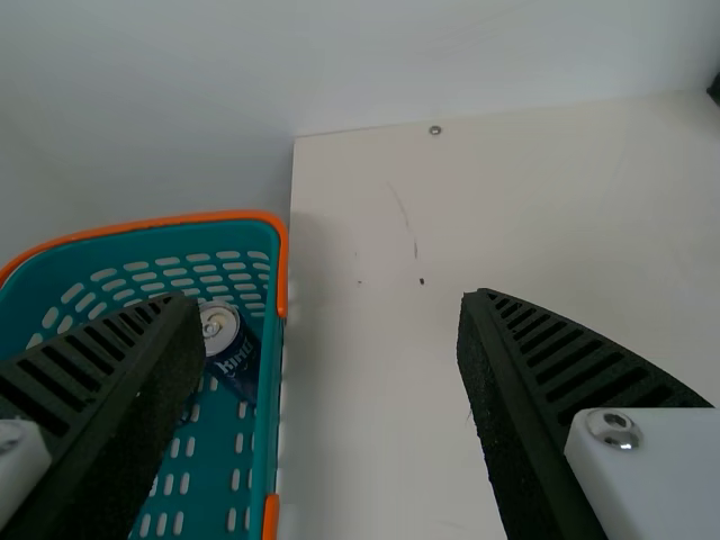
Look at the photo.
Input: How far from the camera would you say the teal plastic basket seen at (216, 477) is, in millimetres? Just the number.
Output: 469
